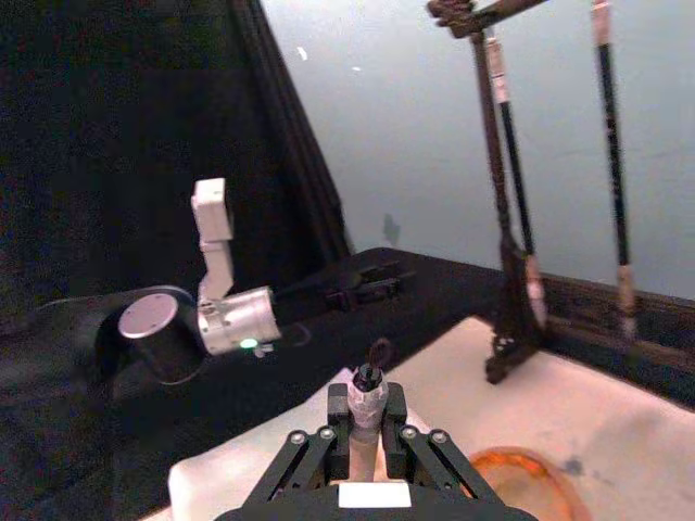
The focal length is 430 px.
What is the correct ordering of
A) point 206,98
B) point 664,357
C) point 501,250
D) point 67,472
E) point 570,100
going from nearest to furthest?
point 664,357
point 501,250
point 570,100
point 67,472
point 206,98

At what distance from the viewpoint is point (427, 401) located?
45.1 cm

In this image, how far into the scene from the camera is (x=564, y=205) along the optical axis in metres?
0.544

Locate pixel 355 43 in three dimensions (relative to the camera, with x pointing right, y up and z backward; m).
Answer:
(0.019, 0.388, -0.760)

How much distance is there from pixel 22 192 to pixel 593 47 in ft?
3.050

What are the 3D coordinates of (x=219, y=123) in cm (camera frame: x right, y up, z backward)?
(-28.1, 31.0, -95.8)

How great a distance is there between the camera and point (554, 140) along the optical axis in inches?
20.38

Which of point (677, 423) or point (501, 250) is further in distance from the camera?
point (501, 250)

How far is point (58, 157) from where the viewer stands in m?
0.810

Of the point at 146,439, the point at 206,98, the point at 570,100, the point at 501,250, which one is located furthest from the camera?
the point at 206,98

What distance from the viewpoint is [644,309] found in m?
0.325

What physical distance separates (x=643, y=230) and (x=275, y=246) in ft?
2.502

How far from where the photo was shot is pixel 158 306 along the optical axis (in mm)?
429

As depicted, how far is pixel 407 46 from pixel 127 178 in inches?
23.94

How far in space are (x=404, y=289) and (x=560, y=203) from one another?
27.3 cm

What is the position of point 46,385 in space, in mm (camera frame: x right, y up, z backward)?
(-292, -122, -414)

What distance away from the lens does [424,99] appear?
67.6 centimetres

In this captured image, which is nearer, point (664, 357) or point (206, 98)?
point (664, 357)

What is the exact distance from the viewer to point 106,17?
83.4 cm

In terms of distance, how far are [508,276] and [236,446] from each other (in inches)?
13.41

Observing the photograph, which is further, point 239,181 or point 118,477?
point 239,181

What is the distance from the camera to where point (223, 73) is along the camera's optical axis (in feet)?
3.126

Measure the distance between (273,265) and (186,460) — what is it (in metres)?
0.622
